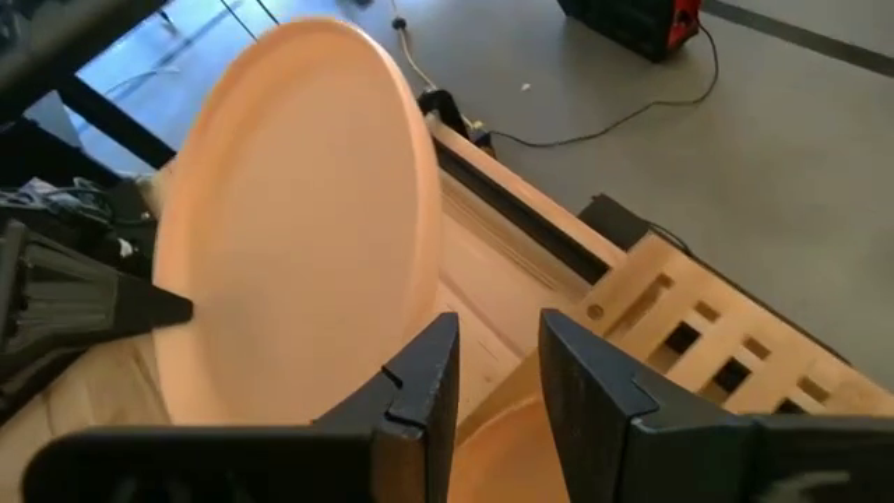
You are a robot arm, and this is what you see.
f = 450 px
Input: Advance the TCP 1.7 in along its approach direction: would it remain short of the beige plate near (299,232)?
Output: yes
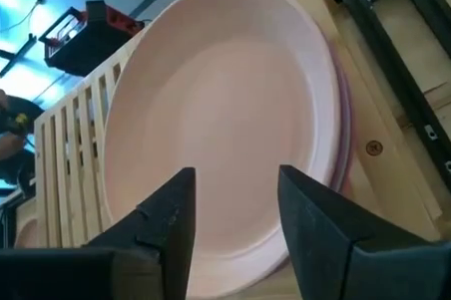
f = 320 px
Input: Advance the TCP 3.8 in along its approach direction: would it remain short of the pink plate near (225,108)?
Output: yes
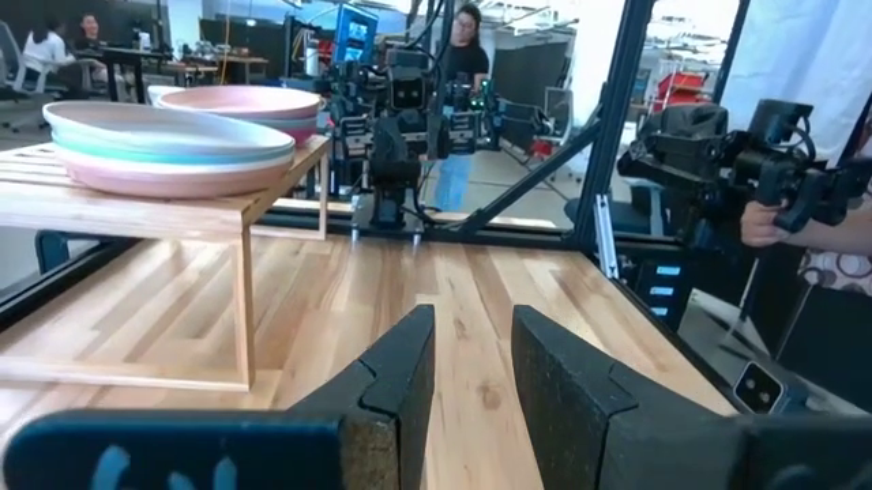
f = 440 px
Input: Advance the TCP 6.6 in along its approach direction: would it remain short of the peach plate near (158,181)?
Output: yes
